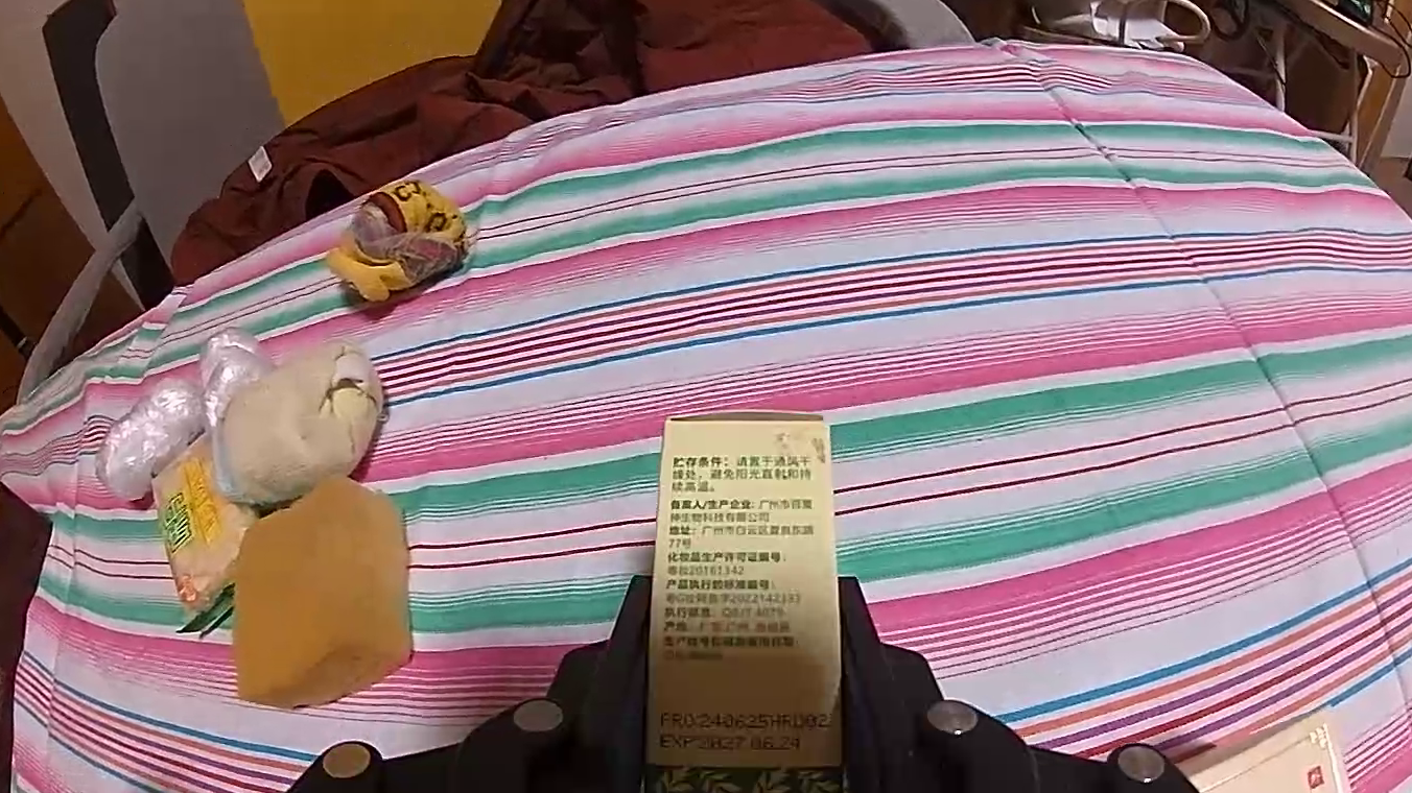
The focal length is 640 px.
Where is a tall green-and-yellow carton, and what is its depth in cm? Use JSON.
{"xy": [745, 592], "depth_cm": 10.1}
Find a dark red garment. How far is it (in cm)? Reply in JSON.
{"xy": [569, 29], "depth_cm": 64.0}
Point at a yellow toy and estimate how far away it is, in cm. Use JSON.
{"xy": [402, 244], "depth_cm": 26.5}
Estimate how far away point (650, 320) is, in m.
0.250
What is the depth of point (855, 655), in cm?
9.4
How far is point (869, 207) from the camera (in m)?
0.274
